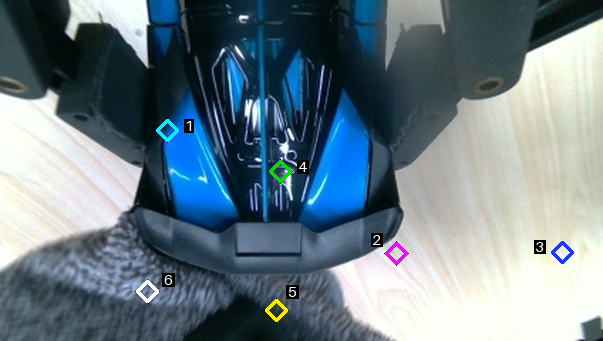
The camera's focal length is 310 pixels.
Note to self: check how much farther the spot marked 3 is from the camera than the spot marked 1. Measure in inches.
8.5
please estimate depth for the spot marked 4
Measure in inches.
3.1
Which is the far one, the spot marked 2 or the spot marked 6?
spot marked 2
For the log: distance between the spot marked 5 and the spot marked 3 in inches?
12.5
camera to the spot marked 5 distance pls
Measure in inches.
4.0
